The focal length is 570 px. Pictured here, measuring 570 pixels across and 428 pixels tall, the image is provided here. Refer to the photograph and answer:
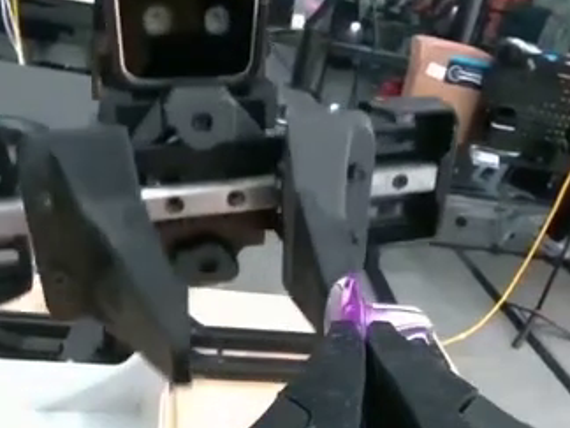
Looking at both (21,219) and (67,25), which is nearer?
(21,219)

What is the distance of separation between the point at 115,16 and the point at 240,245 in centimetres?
8.5

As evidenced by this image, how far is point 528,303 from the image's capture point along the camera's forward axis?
9.111 feet

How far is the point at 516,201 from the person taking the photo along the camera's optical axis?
334.3 centimetres

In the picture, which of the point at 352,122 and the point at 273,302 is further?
the point at 273,302

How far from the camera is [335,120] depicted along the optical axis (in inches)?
7.22

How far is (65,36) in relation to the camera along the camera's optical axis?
309.3 cm

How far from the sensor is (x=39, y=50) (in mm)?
3066

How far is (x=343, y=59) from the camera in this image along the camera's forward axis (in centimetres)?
347.3

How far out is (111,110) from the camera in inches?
7.48

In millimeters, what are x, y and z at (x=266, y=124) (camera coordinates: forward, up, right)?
(202, 31, -6)

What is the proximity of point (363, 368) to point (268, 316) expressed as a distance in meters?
0.681

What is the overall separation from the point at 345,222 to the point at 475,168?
2.242 meters

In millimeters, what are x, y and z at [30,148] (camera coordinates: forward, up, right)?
(157, 17, -68)

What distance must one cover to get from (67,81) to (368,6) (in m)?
2.539

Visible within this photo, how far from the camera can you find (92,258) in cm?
15.7

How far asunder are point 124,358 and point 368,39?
3.248 m

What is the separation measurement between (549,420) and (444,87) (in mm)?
1316

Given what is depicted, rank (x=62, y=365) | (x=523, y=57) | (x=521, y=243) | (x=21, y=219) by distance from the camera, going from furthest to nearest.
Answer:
(x=521, y=243) → (x=523, y=57) → (x=62, y=365) → (x=21, y=219)

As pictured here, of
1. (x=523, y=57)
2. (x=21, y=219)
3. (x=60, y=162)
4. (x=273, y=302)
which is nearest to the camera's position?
(x=60, y=162)

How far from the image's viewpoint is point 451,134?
0.686 feet

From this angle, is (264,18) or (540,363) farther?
(540,363)

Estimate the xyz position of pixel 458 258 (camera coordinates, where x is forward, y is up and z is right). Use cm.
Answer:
(314.7, -24.8, 97.8)
